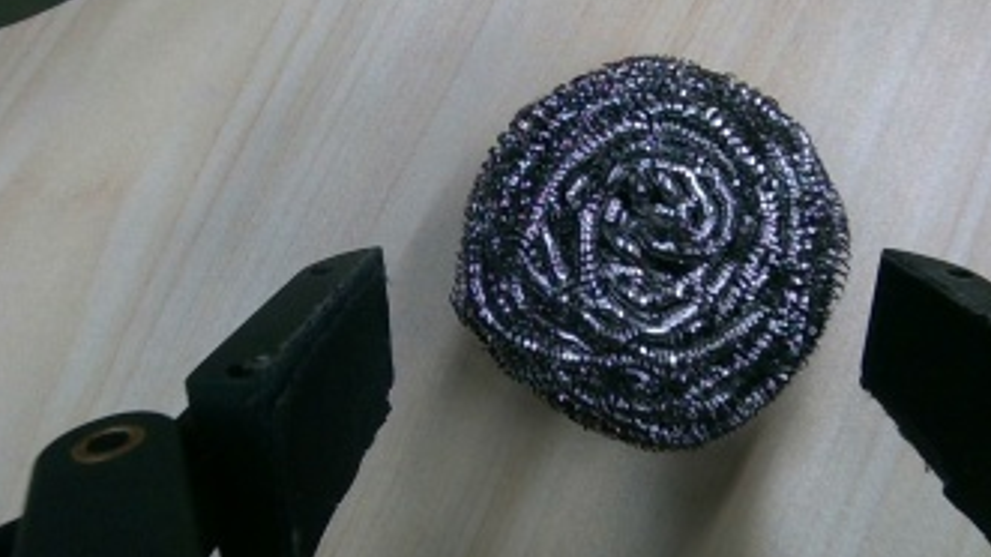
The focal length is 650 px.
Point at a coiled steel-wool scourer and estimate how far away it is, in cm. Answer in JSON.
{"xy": [654, 256], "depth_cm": 8.8}
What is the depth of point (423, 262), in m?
0.13
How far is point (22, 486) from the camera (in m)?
0.12
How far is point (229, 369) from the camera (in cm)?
6.6
